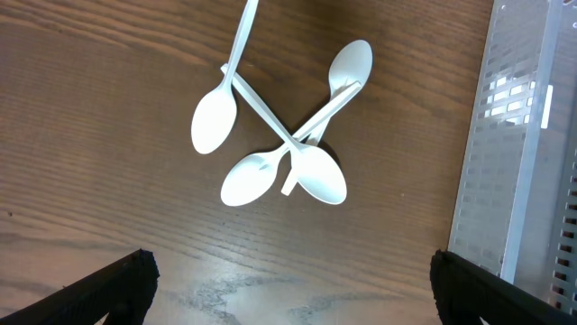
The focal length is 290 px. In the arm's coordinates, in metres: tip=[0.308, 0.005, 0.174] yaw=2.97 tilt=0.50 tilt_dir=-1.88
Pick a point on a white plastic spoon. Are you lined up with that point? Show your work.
White plastic spoon: pixel (249, 181)
Going straight down, the gripper lands at: (273, 205)
Gap right in the image ≈ -0.022 m
Gap up in the image ≈ 0.024 m
Image right, in the arm's axes = (cos(yaw), sin(yaw)) = (cos(2.97), sin(2.97)) = (-0.985, 0.171)
Image up, in the arm's axes = (-sin(yaw), cos(yaw)) = (-0.171, -0.985)
Move = gap right * image right + gap up * image up = -0.022 * (-0.985, 0.171) + 0.024 * (-0.171, -0.985) = (0.018, -0.027) m
Target = tip + move = (0.308, 0.005) + (0.018, -0.027) = (0.326, -0.022) m
Length of the move = sqrt(0.018^2 + (-0.027)^2) = 0.032 m
Lined up (within 0.02 m)? 0.032 >= 0.02, so no
